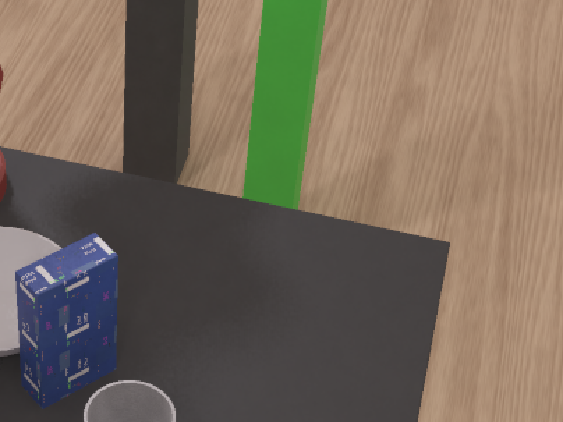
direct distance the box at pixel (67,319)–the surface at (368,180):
174 cm
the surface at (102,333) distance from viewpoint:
136 cm
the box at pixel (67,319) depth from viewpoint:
130 cm
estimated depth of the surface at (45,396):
135 cm
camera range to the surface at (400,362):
146 cm
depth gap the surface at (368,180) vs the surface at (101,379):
159 cm
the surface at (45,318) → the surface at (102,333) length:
9 cm
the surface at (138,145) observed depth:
285 cm
